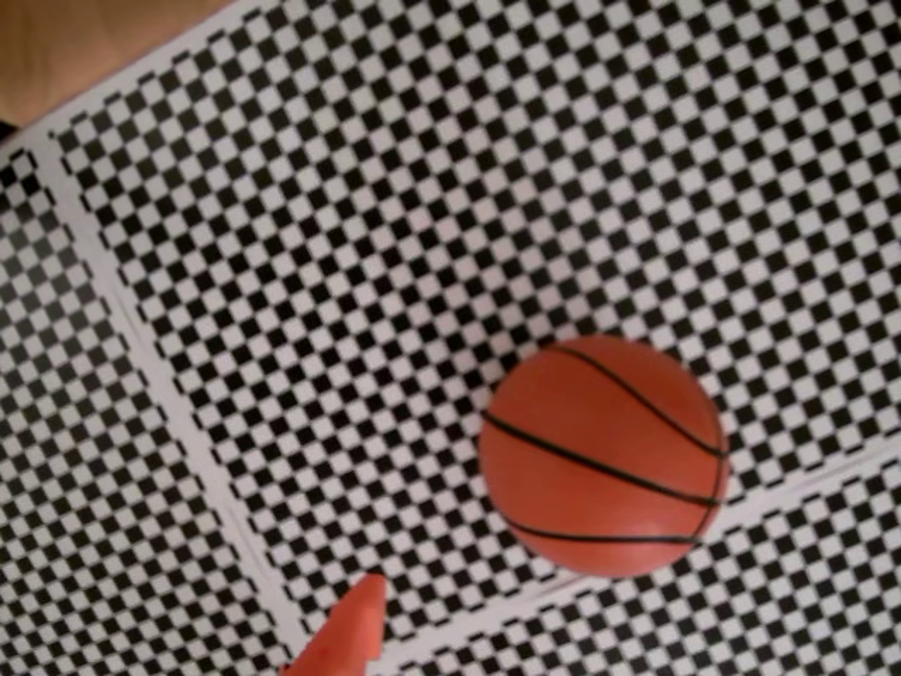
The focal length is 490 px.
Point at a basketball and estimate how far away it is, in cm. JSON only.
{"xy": [601, 444], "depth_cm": 10.7}
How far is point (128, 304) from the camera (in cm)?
16.7
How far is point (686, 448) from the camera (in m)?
0.107
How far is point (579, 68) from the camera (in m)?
0.155
